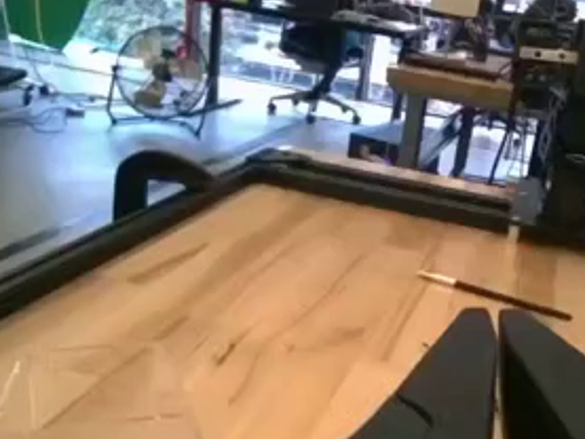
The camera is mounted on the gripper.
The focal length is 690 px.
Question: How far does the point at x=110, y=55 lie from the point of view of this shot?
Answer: 457.9 cm

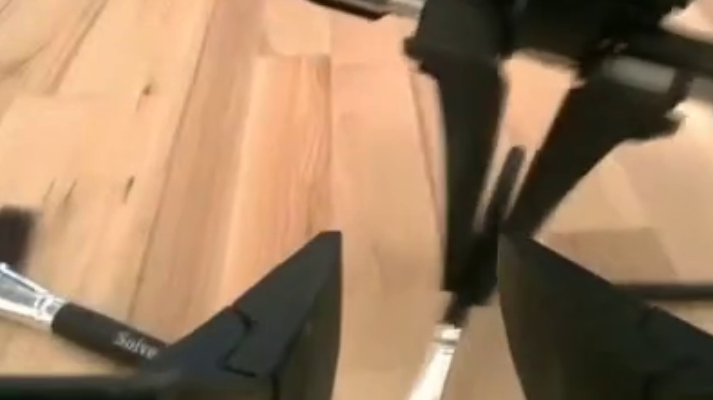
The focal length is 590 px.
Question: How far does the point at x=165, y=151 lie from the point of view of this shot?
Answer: 28.9 cm

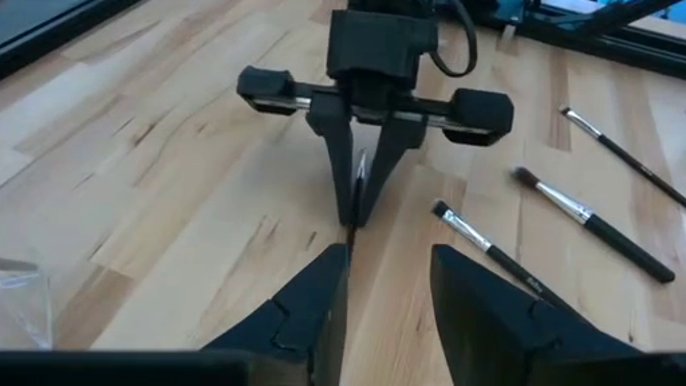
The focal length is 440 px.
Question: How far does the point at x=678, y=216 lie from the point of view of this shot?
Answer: 35.0 cm

